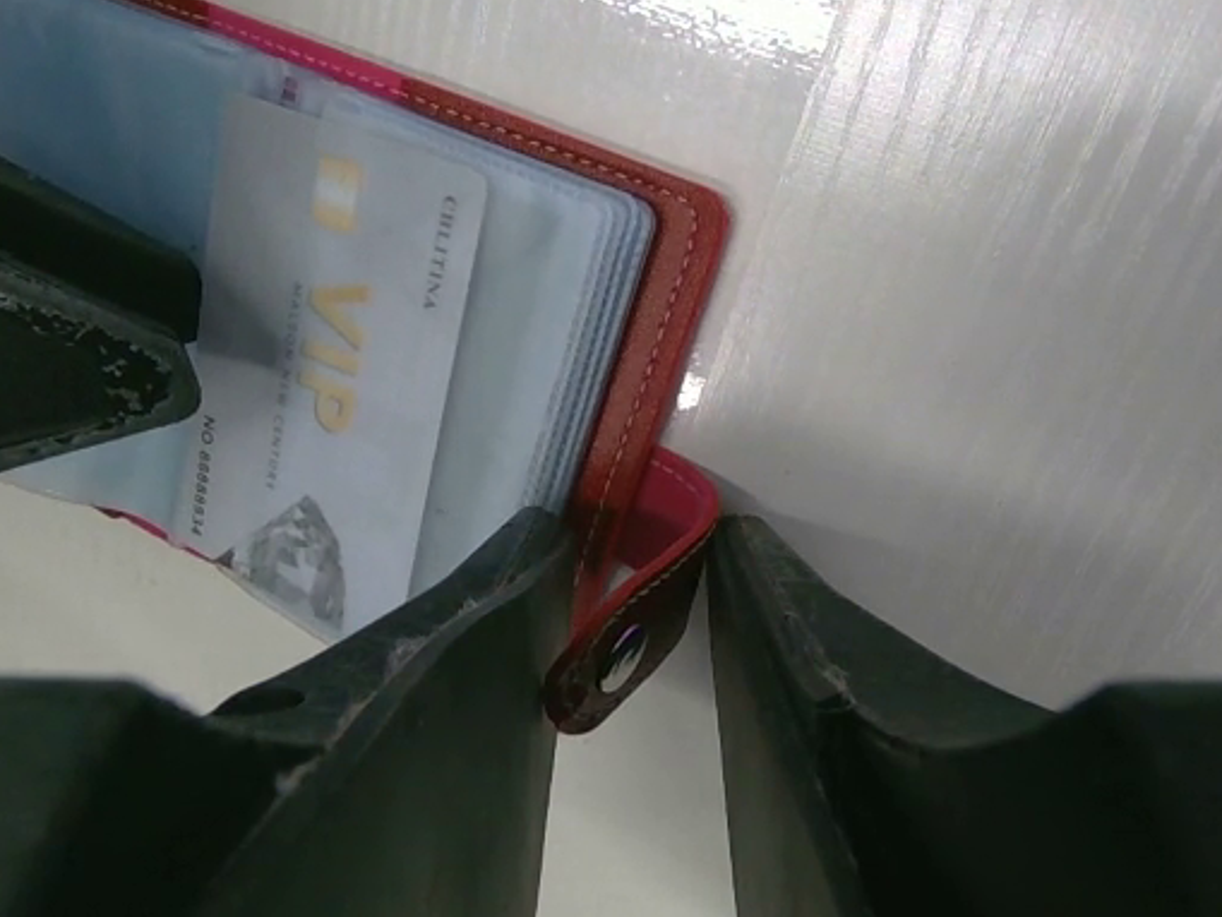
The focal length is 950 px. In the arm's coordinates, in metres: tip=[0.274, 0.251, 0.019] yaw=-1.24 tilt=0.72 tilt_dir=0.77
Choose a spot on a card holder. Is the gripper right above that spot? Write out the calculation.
Card holder: pixel (642, 507)
Where the gripper would land: (645, 526)
Offset right in the image ~ -0.001 m
Offset up in the image ~ 0.003 m
Image right, in the arm's axes = (cos(yaw), sin(yaw)) = (cos(-1.24), sin(-1.24)) = (0.325, -0.946)
Image up, in the arm's axes = (-sin(yaw), cos(yaw)) = (0.946, 0.325)
Move = offset right * image right + offset up * image up = -0.001 * (0.325, -0.946) + 0.003 * (0.946, 0.325) = (0.003, 0.002) m
New position = tip + move = (0.274, 0.251) + (0.003, 0.002) = (0.277, 0.253) m
Distance to move = sqrt(0.003**2 + 0.002**2) = 0.004 m
Lined up (within 0.02 m)? 0.004 < 0.02, so yes
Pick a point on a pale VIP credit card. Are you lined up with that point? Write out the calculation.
Pale VIP credit card: pixel (342, 241)
Where the gripper would land: (645, 526)
Offset right in the image ~ -0.052 m
Offset up in the image ~ 0.045 m
Image right, in the arm's axes = (cos(yaw), sin(yaw)) = (cos(-1.24), sin(-1.24)) = (0.325, -0.946)
Image up, in the arm's axes = (-sin(yaw), cos(yaw)) = (0.946, 0.325)
Move = offset right * image right + offset up * image up = -0.052 * (0.325, -0.946) + 0.045 * (0.946, 0.325) = (0.026, 0.064) m
New position = tip + move = (0.274, 0.251) + (0.026, 0.064) = (0.300, 0.315) m
Distance to move = sqrt(0.026**2 + 0.064**2) = 0.069 m
Lined up (within 0.02 m)? 0.069 >= 0.02, so no
